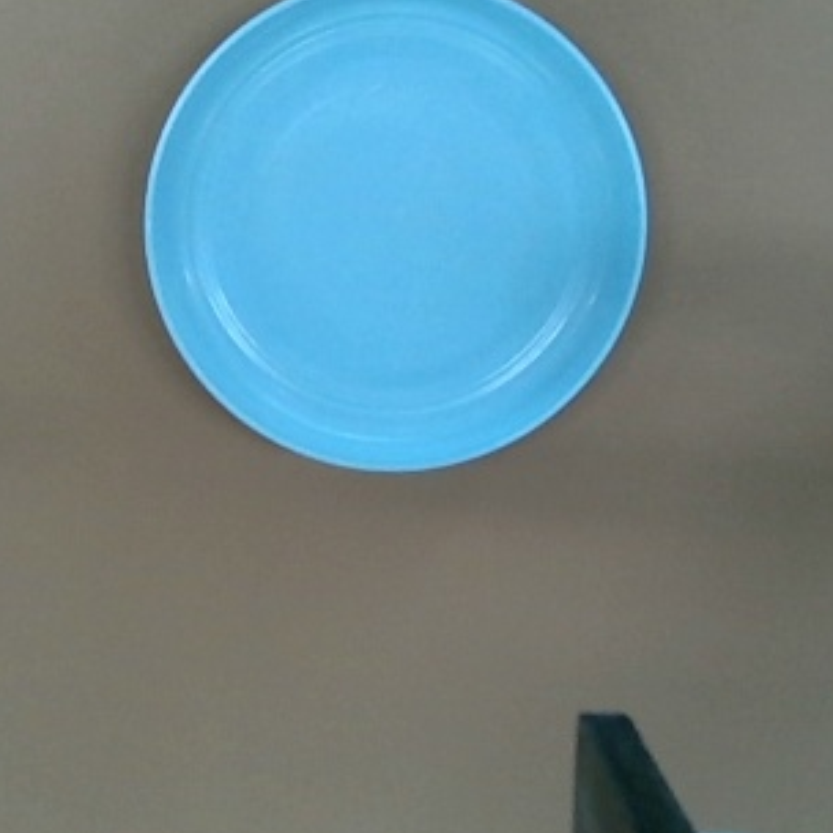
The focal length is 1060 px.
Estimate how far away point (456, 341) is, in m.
0.450
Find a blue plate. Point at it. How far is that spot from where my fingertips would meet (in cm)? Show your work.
Where the fingertips would meet: at (274, 738), depth: about 16.4 cm
Blue plate: at (395, 223), depth: about 44.0 cm
Ahead = object depth - fingertip depth = 44.0 - 16.4 = 27.6 cm
Right of the fingertips: about 3.2 cm
Down from the fingertips: about -11.3 cm
Distance = sqrt(ahead^2 + right^2 + down^2) = sqrt(27.6^2 + 3.2^2 + (-11.3)^2) = 30.0 cm
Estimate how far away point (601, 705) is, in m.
0.502
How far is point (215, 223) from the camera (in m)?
0.436
